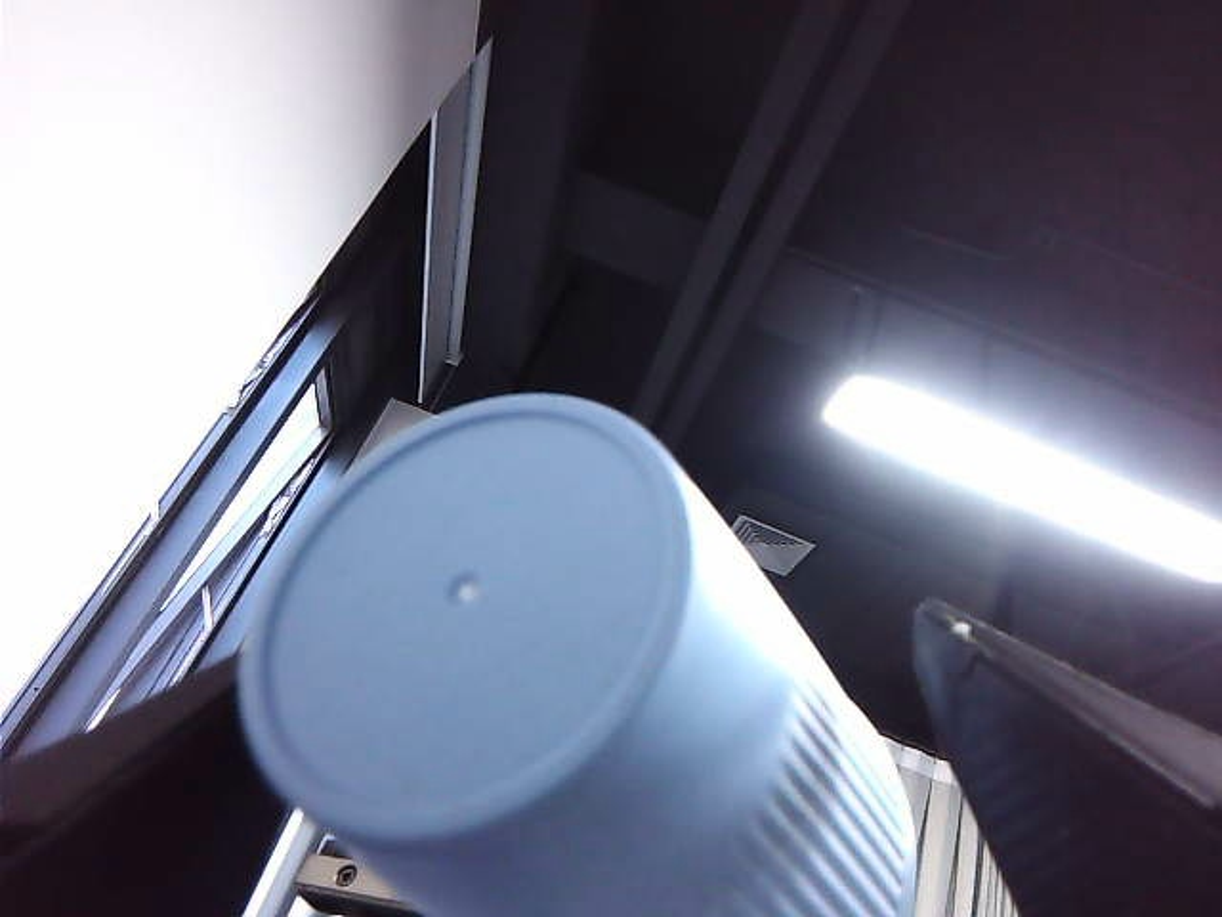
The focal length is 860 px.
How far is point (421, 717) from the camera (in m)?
0.08
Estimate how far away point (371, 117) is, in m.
1.67
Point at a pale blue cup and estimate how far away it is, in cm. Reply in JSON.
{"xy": [516, 650], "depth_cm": 8.4}
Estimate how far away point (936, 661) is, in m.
0.11
